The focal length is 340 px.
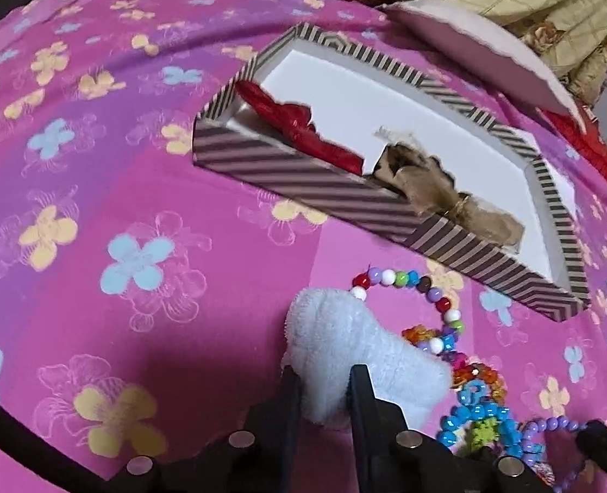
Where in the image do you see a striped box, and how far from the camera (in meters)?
[305, 179], 0.192 meters

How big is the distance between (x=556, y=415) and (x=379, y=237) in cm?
20.4

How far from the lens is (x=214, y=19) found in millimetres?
299

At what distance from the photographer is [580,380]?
20.8 centimetres

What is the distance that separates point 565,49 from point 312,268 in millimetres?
1150

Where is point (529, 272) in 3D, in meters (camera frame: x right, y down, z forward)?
(0.158, 0.013, 0.195)

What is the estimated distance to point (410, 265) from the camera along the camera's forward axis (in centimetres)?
21.2

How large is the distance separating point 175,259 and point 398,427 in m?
0.135

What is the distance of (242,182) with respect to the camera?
0.208 meters

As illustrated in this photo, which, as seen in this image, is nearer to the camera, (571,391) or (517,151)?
(571,391)

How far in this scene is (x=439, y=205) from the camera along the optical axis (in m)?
0.188

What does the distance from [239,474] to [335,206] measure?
6.46 inches

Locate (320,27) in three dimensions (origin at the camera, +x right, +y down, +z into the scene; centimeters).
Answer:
(1.8, -31.0, 39.7)

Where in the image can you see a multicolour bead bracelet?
(413,282)

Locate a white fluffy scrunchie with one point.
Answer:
[359,349]

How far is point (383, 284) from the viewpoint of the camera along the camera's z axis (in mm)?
193

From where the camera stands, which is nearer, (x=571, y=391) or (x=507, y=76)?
(x=571, y=391)

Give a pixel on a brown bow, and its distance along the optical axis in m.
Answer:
(436,185), 0.183 m

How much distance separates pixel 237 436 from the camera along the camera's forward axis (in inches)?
2.90

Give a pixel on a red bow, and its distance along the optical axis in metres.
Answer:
[294, 120], 0.220 metres

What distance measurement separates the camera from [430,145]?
11.90 inches

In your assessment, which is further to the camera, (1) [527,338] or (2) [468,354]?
(1) [527,338]
